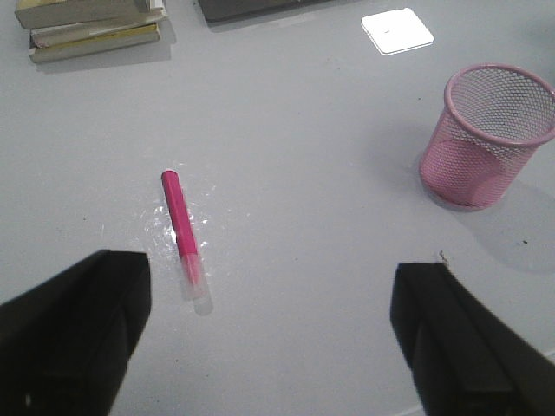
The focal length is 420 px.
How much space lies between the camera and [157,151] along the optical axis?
0.43 meters

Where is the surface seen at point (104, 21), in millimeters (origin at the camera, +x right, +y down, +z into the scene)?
(-202, -195, 499)

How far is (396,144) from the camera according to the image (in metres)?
0.43

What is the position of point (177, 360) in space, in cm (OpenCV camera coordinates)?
(-7.6, 13.0, 32.4)

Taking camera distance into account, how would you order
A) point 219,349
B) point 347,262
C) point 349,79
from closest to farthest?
point 219,349, point 347,262, point 349,79

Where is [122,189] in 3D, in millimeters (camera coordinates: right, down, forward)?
(-149, 1, 409)

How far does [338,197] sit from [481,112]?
0.480ft

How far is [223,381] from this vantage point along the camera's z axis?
0.32 metres

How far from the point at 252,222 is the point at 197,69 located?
0.22 metres

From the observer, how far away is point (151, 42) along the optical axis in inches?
20.74

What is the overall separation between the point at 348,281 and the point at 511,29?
39.8cm

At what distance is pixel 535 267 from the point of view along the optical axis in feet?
1.19

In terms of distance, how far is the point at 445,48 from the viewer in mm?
514

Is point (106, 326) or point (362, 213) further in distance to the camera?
point (362, 213)

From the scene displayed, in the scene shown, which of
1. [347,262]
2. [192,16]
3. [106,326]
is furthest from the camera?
[192,16]

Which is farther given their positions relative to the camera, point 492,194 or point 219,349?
point 492,194

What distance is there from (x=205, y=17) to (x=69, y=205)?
0.953 feet

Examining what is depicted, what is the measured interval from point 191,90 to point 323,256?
246 mm

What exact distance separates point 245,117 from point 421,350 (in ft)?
1.28

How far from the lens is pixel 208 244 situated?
0.38 m

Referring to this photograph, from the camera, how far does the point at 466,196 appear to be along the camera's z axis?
14.84 inches

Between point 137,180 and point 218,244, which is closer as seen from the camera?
point 218,244

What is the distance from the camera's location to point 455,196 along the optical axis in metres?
0.38
